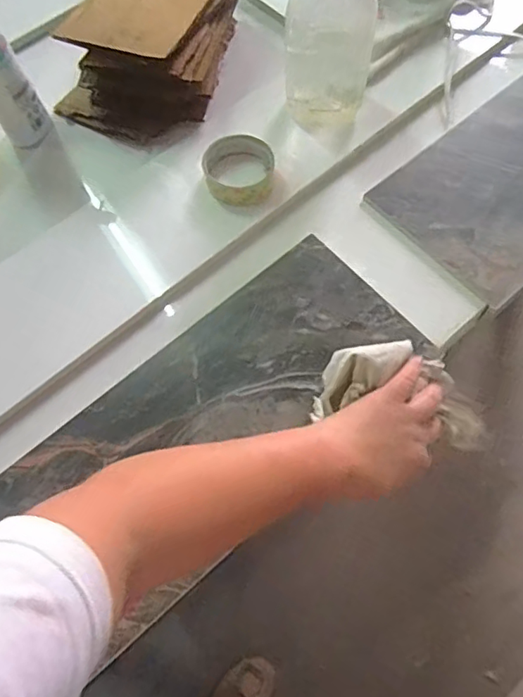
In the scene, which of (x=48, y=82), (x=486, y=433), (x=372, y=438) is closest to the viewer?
(x=372, y=438)

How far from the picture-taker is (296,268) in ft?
1.943

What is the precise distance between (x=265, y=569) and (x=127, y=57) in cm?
108.6

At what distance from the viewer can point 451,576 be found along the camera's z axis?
126.2cm

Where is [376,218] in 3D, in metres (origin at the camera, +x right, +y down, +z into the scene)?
(0.130, -0.149, 0.610)

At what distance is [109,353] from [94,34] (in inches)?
14.41

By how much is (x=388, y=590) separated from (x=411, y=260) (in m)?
0.931

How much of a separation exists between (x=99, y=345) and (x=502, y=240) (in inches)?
17.74

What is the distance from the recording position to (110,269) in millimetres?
695

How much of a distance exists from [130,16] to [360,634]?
4.066 feet

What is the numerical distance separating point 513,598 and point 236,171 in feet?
3.562

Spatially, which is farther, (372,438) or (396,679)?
(396,679)

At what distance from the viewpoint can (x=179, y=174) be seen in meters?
0.646

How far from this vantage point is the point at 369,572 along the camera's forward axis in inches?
50.86

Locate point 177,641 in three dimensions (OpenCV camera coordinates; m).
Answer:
(-0.176, 0.602, 1.200)

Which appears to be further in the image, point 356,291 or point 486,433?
point 486,433

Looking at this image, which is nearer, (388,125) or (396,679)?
(388,125)

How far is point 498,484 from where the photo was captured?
1.309 m

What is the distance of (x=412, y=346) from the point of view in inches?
20.89

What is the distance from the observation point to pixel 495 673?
1160 mm

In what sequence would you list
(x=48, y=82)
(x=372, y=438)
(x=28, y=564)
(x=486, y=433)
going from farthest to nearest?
(x=486, y=433)
(x=48, y=82)
(x=372, y=438)
(x=28, y=564)

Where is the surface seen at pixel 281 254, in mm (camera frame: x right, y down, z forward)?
(23, -106, 600)

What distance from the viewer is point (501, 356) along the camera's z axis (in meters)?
1.389
